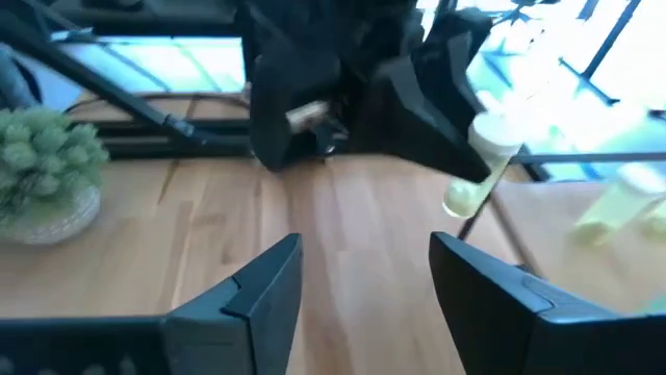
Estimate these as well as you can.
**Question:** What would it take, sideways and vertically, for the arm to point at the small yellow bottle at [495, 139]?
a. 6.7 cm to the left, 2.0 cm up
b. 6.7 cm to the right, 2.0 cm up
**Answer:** b

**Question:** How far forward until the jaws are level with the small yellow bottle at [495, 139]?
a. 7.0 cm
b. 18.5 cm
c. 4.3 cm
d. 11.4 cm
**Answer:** a

